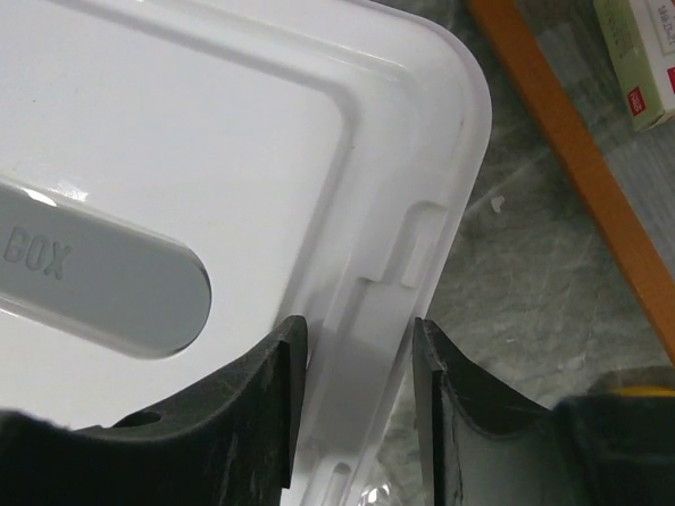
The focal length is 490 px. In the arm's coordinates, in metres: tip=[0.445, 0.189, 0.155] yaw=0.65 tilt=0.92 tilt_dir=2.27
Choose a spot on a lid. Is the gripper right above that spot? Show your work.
Lid: pixel (185, 167)
Going straight down, the gripper lands at: (361, 332)
Gap right in the picture ≈ -0.058 m
Gap up in the picture ≈ 0.053 m
Picture right, in the arm's axes = (cos(yaw), sin(yaw)) = (cos(0.65), sin(0.65)) = (0.796, 0.605)
Picture up, in the arm's axes = (-sin(yaw), cos(yaw)) = (-0.605, 0.796)
Move = gap right × picture right + gap up × picture up = -0.058 × (0.796, 0.605) + 0.053 × (-0.605, 0.796) = (-0.078, 0.007) m
Goal = tip + move = (0.445, 0.189) + (-0.078, 0.007) = (0.367, 0.196) m
Distance to move = √((-0.078)² + 0.007²) = 0.078 m
Lined up (within 0.02 m)? 0.078 ≥ 0.02, so no
